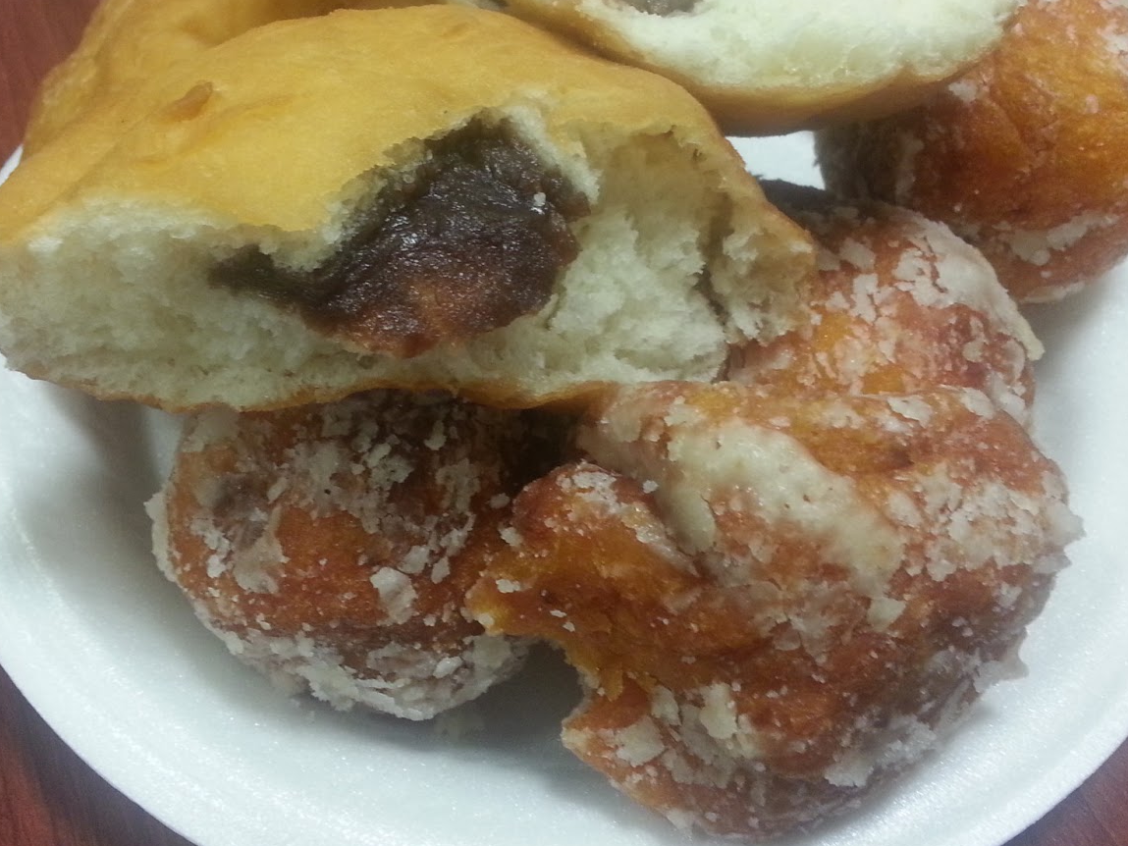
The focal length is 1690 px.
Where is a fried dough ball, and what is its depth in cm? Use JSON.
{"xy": [779, 590], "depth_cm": 22.1}
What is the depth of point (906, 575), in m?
0.22
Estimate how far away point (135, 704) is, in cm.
24.8
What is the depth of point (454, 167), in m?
0.23
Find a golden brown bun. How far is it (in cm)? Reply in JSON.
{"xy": [344, 207], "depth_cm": 22.0}
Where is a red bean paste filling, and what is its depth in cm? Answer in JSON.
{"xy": [433, 251], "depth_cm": 22.9}
